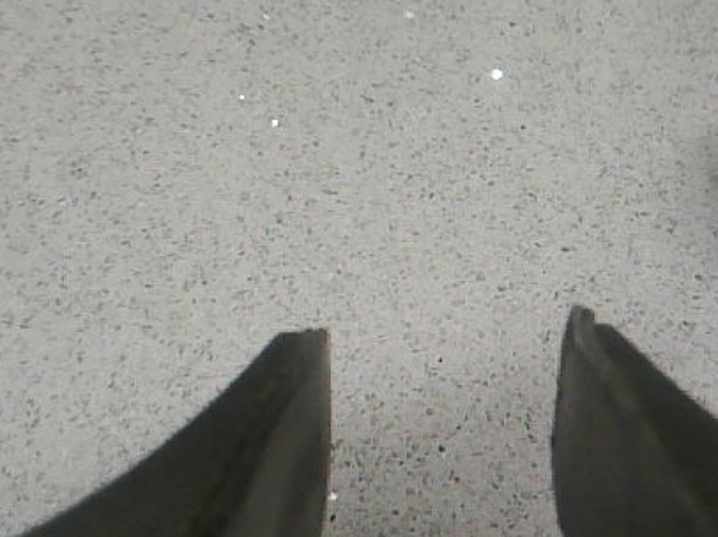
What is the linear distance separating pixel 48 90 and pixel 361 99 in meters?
0.135

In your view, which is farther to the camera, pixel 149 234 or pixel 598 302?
pixel 149 234

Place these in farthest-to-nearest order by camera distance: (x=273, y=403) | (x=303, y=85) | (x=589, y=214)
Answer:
1. (x=303, y=85)
2. (x=589, y=214)
3. (x=273, y=403)

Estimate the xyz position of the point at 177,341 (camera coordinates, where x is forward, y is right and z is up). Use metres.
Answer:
(0.335, -0.067, -0.027)

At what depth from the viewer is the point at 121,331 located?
1.110 ft

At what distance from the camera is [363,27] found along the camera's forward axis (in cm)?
39.4

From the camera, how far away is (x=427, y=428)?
0.316m

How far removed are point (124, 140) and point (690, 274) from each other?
23.9cm

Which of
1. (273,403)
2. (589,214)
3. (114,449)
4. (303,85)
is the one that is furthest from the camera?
(303,85)

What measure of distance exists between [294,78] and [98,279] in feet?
0.389

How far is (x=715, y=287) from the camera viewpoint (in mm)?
331

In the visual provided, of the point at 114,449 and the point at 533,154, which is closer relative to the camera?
the point at 114,449

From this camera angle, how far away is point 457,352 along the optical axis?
327mm

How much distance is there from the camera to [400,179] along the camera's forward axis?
14.16 inches

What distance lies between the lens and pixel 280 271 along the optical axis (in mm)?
345

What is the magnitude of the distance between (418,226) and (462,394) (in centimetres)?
7.1

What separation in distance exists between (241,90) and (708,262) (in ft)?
0.690

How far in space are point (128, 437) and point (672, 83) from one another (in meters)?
0.266

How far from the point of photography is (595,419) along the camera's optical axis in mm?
101

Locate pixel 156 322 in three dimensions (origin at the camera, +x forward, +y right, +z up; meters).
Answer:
(0.339, -0.075, -0.020)

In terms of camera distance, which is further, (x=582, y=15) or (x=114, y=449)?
(x=582, y=15)

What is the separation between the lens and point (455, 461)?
1.018ft

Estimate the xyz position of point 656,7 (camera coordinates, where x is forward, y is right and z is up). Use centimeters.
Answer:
(39.1, 14.1, 12.3)
